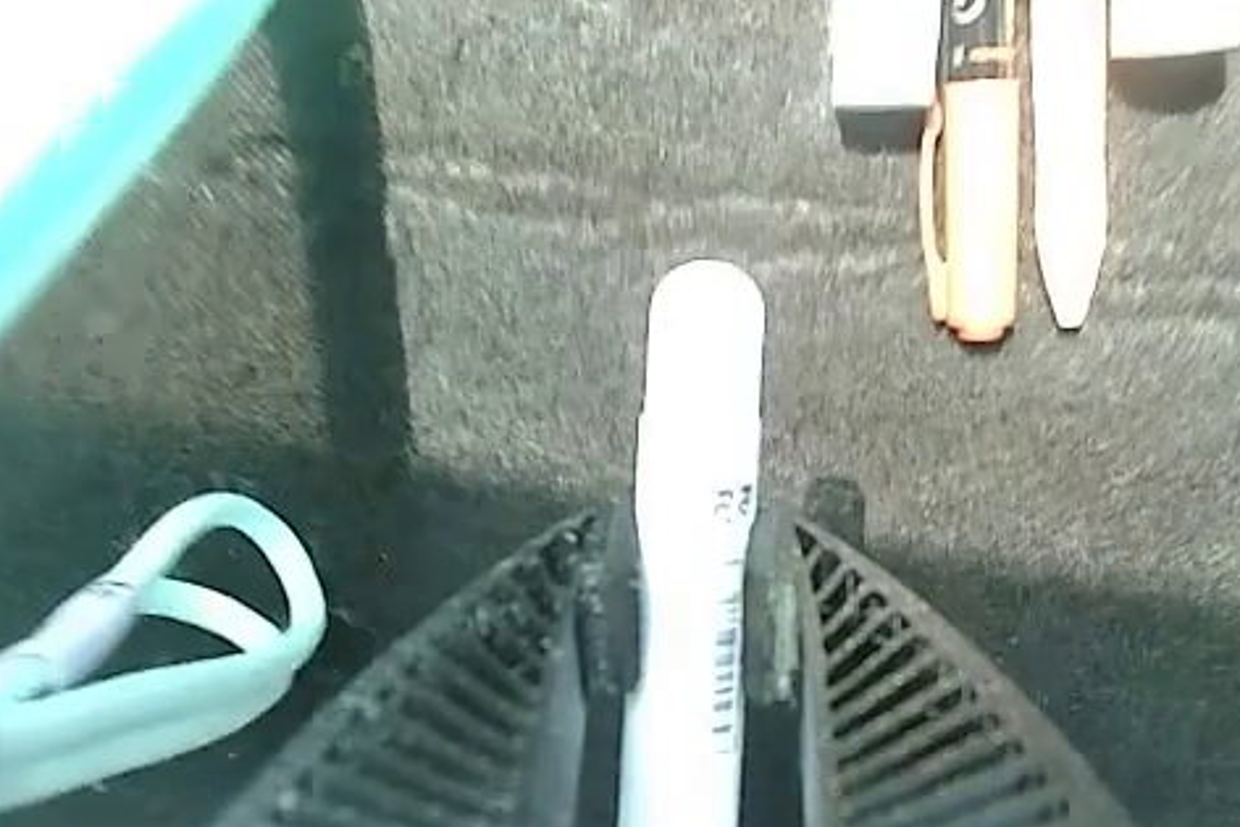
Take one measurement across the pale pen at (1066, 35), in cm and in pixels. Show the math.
Real size ~ 1.3 cm
Edges: (1032, 37), (1108, 34)
Size in pixels = sqrt((1108 - 1032)**2 + (37 - 34)**2) = 76 px
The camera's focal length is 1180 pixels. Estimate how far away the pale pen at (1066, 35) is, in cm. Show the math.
Depth = focal length * real size / size in pixels = 1180 * 1.3 / 76 = 20.2 cm
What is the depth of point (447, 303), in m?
0.215
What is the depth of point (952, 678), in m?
0.110
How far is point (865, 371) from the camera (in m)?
0.213
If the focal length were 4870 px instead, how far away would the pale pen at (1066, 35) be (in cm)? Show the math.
Depth = focal length * real size / size in pixels = 4870 * 1.3 / 76 = 83.3 cm
